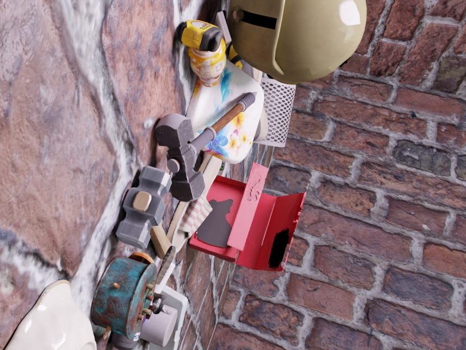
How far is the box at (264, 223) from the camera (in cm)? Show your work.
Edge pixels: (207, 196), (297, 223)
Actual size parallel to the image plane ≈ 24.2 cm
Size in the image = √((297 - 207)² + (223 - 196)²) = 94 px
Focal length ≈ 500 px
Distance = focal length × actual size / size in the image = 500 × 24.2 / 94 = 128.7 cm
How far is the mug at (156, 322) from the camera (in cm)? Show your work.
Edge pixels: (167, 305), (151, 343)
Actual size parallel to the image plane ≈ 8.3 cm
Size in the image = √((167 - 151)² + (343 - 305)²) = 41 px
Distance = focal length × actual size / size in the image = 500 × 8.3 / 41 = 101.2 cm
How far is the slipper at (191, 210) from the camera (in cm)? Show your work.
Edge pixels: (221, 159), (173, 247)
Actual size parallel to the image plane ≈ 22.3 cm
Size in the image = √((221 - 173)² + (247 - 159)²) = 100 px
Distance = focal length × actual size / size in the image = 500 × 22.3 / 100 = 111.5 cm
